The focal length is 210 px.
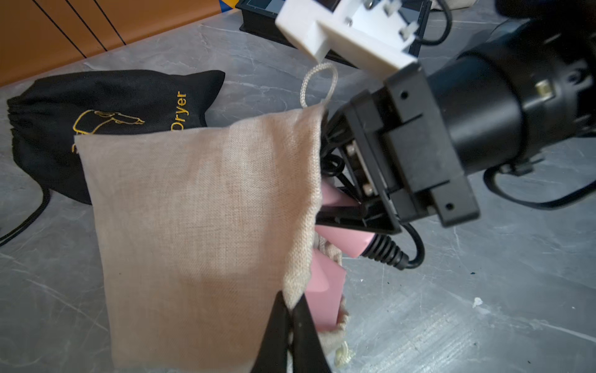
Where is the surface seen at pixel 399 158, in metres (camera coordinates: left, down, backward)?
(-0.045, -0.010, -0.088)

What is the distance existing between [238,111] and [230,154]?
21.7cm

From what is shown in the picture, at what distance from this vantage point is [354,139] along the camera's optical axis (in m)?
0.104

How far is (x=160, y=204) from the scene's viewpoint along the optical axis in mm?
136

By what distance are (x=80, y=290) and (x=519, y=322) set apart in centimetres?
48.4

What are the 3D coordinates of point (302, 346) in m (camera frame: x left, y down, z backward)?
(-0.003, 0.046, -0.063)

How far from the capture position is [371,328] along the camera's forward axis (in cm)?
22.3

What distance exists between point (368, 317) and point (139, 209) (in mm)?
237

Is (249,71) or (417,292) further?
(249,71)

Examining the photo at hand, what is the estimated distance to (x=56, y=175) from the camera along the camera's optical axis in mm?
225

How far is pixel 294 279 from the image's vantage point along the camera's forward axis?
0.279 feet

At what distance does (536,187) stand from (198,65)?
1.774 ft

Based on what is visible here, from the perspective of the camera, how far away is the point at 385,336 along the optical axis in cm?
22.0

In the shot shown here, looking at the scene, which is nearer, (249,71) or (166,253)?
(166,253)

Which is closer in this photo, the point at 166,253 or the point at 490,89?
the point at 490,89

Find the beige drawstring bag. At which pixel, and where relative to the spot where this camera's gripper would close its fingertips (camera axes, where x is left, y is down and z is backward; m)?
(200, 226), offset (0.055, -0.026, -0.032)

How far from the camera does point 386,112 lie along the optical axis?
0.100 m

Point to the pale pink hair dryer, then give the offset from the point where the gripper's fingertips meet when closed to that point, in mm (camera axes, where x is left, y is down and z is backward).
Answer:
(343,239), offset (-33, -17, -39)

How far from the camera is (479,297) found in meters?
0.234
